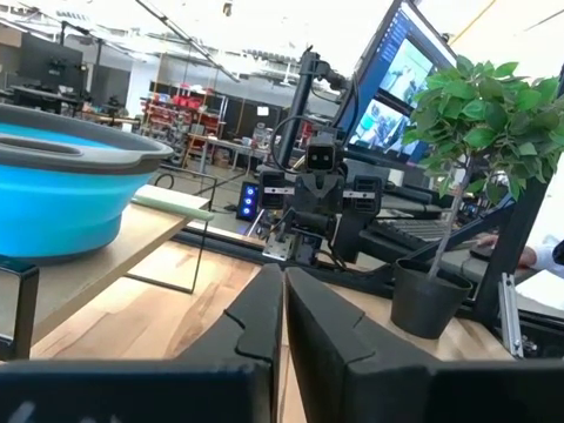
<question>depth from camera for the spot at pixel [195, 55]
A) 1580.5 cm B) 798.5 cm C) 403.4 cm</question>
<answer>C</answer>
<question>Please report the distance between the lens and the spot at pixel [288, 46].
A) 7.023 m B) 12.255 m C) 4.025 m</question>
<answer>C</answer>
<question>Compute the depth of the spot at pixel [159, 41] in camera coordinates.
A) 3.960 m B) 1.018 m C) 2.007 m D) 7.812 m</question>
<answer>A</answer>
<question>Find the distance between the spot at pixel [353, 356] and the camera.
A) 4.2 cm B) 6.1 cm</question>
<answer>B</answer>
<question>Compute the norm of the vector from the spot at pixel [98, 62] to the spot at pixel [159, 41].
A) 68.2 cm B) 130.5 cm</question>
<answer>A</answer>
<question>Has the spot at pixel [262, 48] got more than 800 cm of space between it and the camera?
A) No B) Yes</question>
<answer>A</answer>
